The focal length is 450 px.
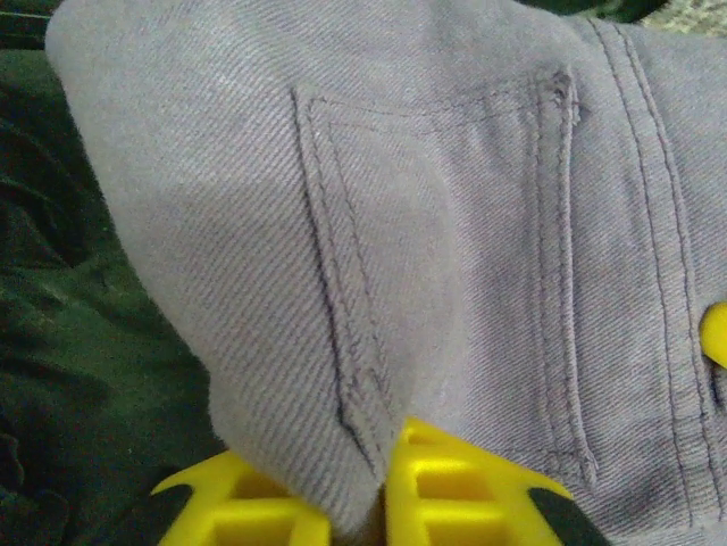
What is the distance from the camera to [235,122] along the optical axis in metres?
0.074

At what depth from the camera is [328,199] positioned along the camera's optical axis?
0.252ft

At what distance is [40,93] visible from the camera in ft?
0.593

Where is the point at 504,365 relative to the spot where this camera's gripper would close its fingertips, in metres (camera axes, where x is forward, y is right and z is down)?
(0.042, 0.044, -0.007)

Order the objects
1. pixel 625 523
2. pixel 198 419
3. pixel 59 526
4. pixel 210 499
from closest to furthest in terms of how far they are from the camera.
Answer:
1. pixel 210 499
2. pixel 625 523
3. pixel 59 526
4. pixel 198 419

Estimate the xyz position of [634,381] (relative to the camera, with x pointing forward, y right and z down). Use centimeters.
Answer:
(13.1, 8.3, 3.1)

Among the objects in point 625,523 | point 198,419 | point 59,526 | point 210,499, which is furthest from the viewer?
point 198,419

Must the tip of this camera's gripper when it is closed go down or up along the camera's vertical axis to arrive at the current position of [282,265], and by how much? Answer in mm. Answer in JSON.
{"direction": "up", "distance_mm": 36}

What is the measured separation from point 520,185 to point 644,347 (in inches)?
2.38

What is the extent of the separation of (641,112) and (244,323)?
5.55 inches

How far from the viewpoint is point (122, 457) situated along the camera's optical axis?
7.86 inches

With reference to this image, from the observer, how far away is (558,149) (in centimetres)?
13.1

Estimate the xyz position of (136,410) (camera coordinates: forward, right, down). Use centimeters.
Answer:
(20.7, -10.2, 6.2)

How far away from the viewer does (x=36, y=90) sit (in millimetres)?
179

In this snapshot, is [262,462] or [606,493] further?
[606,493]

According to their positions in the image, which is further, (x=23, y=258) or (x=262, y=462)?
(x=23, y=258)

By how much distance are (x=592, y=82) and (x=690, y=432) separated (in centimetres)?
10.9

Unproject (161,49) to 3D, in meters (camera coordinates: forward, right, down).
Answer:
(0.075, -0.033, -0.038)

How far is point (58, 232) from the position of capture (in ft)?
0.658

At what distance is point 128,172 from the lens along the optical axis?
74mm

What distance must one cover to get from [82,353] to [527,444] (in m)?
0.190

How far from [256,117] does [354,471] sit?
5.8 cm

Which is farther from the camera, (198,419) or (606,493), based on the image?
(198,419)

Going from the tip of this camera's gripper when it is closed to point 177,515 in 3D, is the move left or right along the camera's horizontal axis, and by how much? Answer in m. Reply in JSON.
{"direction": "left", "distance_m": 0.024}

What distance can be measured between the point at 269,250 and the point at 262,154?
0.017 meters

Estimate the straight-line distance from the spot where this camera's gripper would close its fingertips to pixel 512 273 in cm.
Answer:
7.2

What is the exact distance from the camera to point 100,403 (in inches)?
7.94
